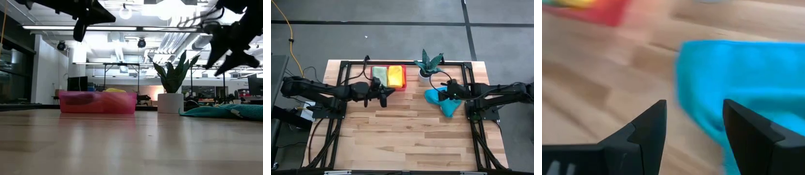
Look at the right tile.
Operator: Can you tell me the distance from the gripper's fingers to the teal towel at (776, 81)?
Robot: 13.5 cm
